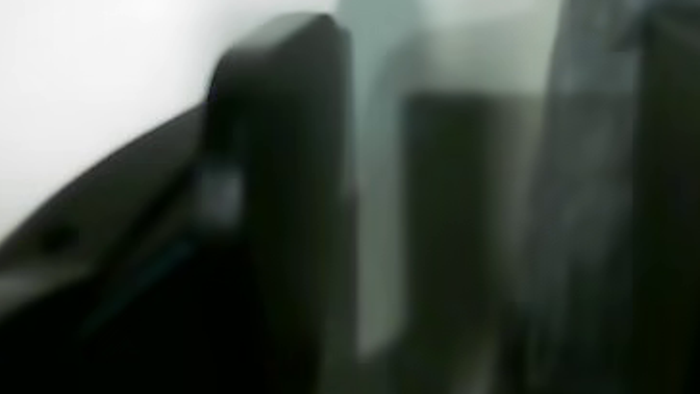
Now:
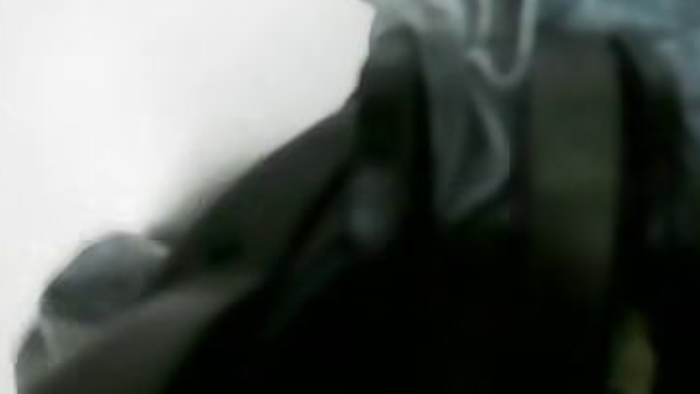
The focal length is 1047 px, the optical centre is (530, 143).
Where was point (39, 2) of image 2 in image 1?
[92, 9]
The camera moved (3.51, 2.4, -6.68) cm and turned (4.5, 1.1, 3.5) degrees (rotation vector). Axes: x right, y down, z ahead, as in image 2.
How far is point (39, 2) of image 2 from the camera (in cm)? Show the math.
Same point in image 1: (92, 9)
Lens distortion: small
Without the rotation = (92, 9) rotated by (-4.5, -1.1, -3.5) degrees = (66, 119)
Disparity in y = 119 − 2 = 117 px
Pixels from centre = 119 − 143 = -24 px
Depth = (focal length × move down − pixels from centre × move ahead) ÷ disparity = (1047 × 2.4 − (-24) × (-6.68)) ÷ 117 = (2512.8 − 160.32) ÷ 117 = 2352.48 ÷ 117 = 20.1 cm
